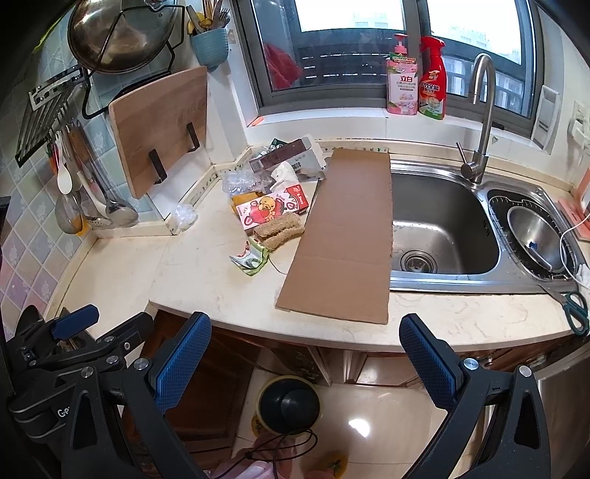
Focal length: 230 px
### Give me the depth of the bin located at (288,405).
86.5 cm.

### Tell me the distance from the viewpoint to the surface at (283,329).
34.9 cm.

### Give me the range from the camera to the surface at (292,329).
34.7 cm.

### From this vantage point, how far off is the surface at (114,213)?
50.0 cm.

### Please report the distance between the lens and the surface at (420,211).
69.1 cm.

